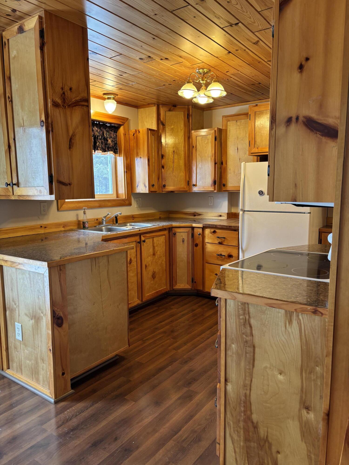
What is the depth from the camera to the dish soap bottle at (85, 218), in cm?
376.4
